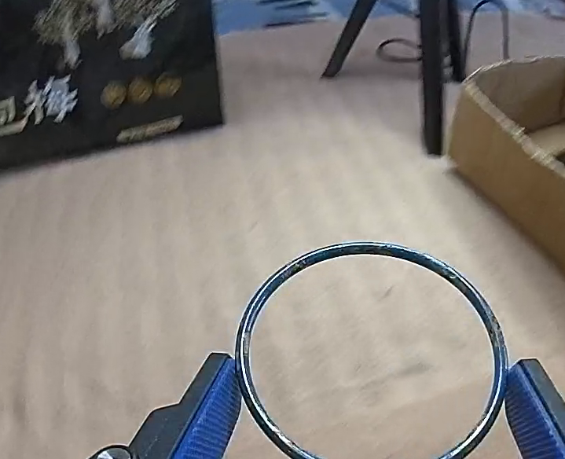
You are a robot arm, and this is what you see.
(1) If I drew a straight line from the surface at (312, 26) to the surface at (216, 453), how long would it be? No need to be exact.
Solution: Roughly 46 cm
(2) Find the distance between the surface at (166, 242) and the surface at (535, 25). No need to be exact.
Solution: Roughly 49 cm
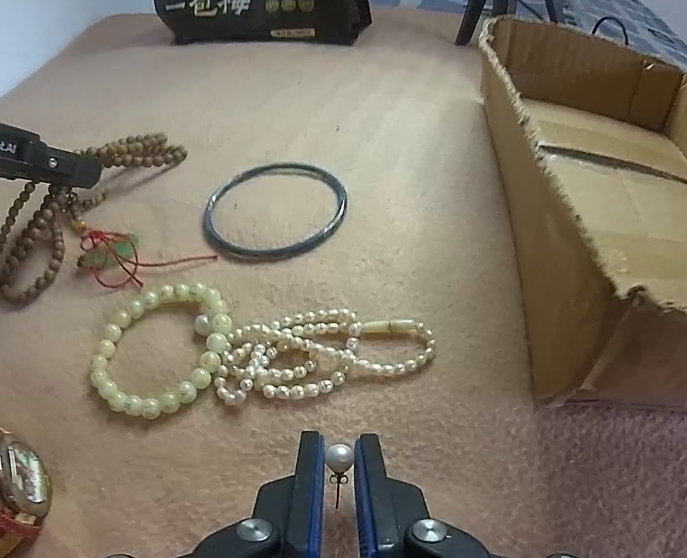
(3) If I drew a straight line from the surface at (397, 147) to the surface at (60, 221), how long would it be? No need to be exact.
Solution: Roughly 20 cm
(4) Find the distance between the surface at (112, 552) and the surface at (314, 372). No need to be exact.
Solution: Roughly 10 cm
